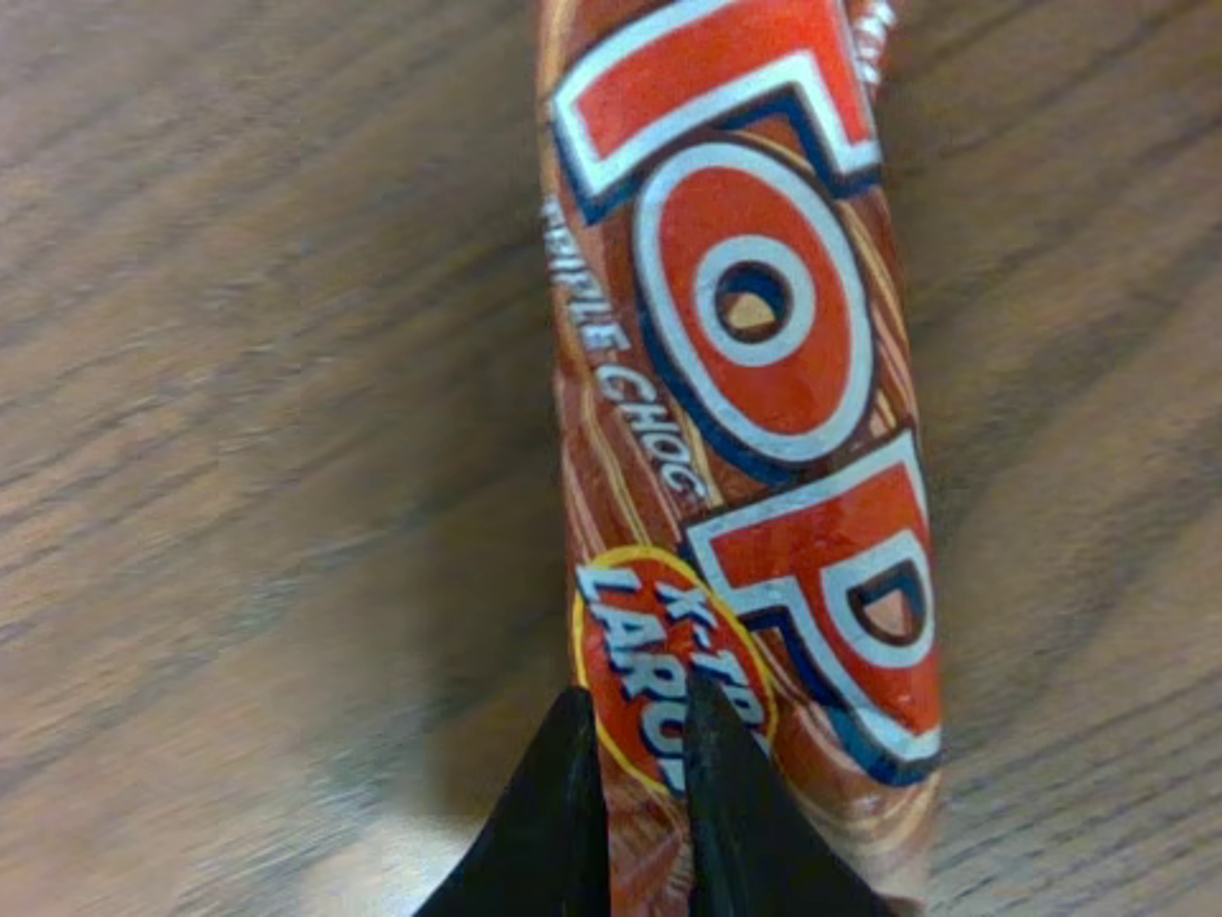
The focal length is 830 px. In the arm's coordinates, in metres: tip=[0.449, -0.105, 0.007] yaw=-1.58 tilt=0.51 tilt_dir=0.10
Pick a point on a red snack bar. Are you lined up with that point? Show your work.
Red snack bar: pixel (737, 393)
Spot straight below the gripper: (617, 758)
Error right in the image ≈ 0.013 m
Error up in the image ≈ 0.039 m
Image right, in the arm's axes = (cos(yaw), sin(yaw)) = (cos(-1.58), sin(-1.58)) = (-0.009, -1.000)
Image up, in the arm's axes = (-sin(yaw), cos(yaw)) = (1.000, -0.009)
Move = error right × image right + error up × image up = 0.013 × (-0.009, -1.000) + 0.039 × (1.000, -0.009) = (0.039, -0.013) m
New position = tip + move = (0.449, -0.105) + (0.039, -0.013) = (0.488, -0.118) m
Length of the move = √(0.039² + (-0.013)²) = 0.041 m
Lined up (within 0.02 m)? 0.041 ≥ 0.02, so no
